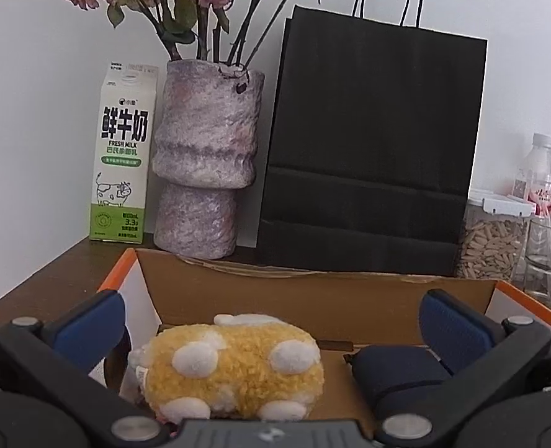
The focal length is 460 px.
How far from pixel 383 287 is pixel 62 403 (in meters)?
0.342

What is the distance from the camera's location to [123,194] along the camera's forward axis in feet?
1.878

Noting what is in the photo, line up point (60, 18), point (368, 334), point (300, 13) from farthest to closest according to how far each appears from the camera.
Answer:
1. point (60, 18)
2. point (300, 13)
3. point (368, 334)

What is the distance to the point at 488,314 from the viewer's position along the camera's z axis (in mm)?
397

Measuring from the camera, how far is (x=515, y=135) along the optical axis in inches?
25.39

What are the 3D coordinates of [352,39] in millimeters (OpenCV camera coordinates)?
(95, -223, 528)

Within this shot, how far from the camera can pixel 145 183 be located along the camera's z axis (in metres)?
0.577

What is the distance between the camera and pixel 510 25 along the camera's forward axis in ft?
1.990

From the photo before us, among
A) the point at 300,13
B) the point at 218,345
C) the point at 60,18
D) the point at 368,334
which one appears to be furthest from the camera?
the point at 60,18

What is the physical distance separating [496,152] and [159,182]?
0.498 m

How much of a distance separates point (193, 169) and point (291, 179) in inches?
4.61

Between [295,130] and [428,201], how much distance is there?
0.610 ft

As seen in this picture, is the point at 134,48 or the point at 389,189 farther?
the point at 134,48

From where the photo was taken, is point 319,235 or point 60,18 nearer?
point 319,235

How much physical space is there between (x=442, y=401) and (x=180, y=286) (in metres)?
0.315

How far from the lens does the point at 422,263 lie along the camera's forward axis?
1.864 feet

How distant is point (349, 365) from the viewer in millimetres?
359

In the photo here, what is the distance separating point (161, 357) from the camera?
0.744ft

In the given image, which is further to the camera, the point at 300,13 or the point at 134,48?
the point at 134,48

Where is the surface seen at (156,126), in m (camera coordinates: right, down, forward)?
(-0.155, -0.124, 0.577)

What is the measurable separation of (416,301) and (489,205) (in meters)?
0.240

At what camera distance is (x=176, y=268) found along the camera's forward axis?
36.2cm

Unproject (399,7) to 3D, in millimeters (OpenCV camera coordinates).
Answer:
(179, -307, 596)
